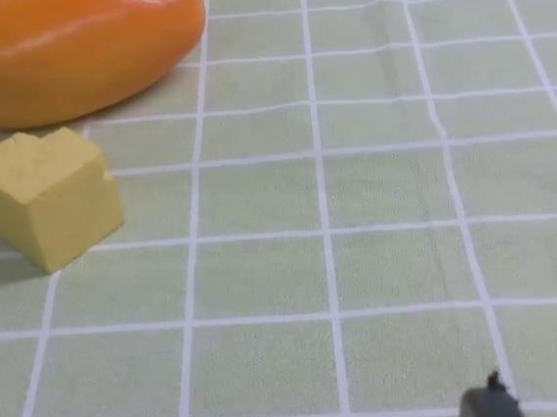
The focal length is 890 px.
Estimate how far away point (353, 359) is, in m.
0.280
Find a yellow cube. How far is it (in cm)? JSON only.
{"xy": [42, 177], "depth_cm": 30.8}
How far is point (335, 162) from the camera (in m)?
0.351
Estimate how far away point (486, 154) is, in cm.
34.5
